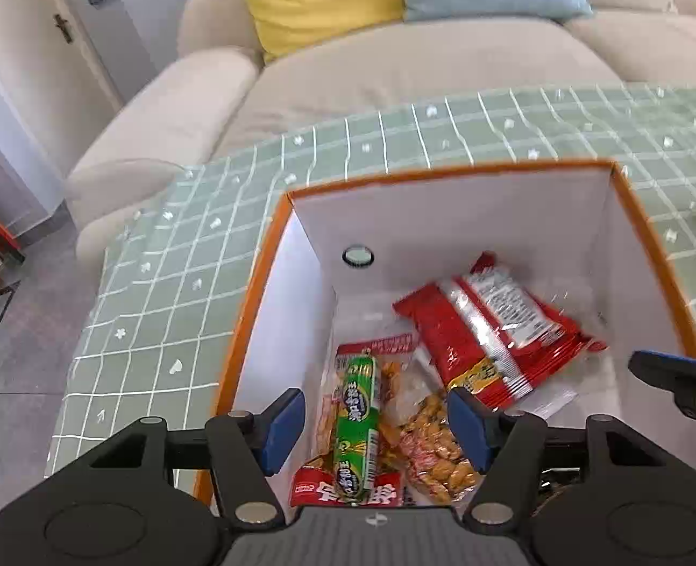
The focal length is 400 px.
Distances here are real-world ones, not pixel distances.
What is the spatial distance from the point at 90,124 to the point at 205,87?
193.6 cm

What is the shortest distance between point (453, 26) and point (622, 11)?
1.554ft

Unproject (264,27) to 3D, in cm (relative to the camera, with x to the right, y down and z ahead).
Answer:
(-21.8, -64.2, 84.7)

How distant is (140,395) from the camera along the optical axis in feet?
1.097

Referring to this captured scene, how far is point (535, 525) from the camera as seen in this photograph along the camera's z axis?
0.165 feet

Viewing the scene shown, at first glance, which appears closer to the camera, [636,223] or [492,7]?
[636,223]

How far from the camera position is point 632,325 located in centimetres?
19.1

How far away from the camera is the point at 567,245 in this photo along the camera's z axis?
0.833ft

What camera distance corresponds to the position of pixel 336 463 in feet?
0.672

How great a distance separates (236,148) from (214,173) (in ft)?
0.217

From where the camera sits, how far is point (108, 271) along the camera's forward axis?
0.509 m

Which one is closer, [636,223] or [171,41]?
[636,223]

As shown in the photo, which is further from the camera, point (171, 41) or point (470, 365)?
point (171, 41)

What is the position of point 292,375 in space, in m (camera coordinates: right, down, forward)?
(-0.035, 0.057, 0.244)

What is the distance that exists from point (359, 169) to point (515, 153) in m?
0.181

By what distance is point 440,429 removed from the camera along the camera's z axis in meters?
0.221

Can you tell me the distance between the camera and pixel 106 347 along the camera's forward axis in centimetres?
39.1

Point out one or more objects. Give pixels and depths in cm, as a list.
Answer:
- box (648, 232): 16.2 cm
